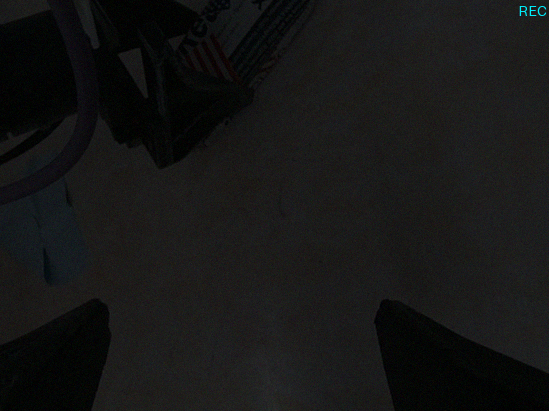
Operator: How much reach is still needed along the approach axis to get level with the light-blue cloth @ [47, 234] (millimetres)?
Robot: 231
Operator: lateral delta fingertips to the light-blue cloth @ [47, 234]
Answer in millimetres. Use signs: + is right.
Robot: -207
